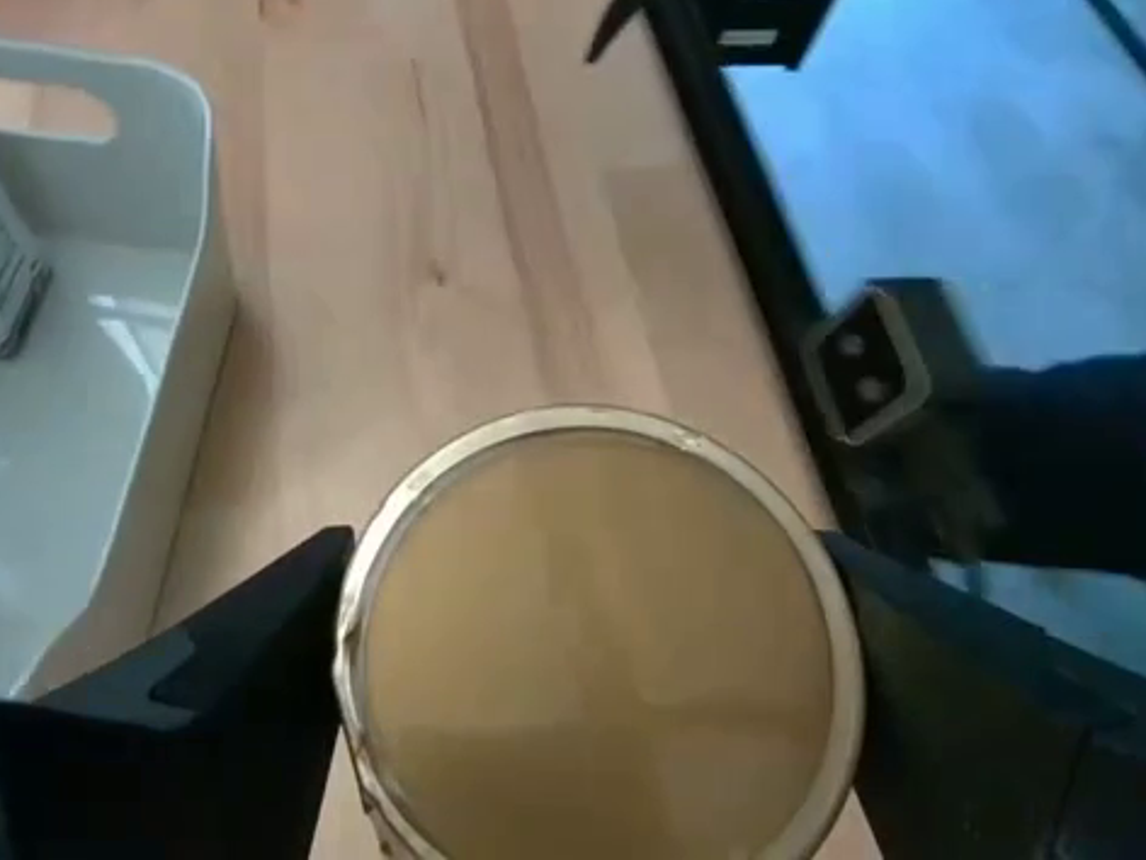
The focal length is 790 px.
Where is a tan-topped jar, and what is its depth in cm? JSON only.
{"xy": [603, 681], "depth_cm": 8.6}
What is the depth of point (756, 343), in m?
0.306
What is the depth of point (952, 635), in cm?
7.3
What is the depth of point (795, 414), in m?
0.293
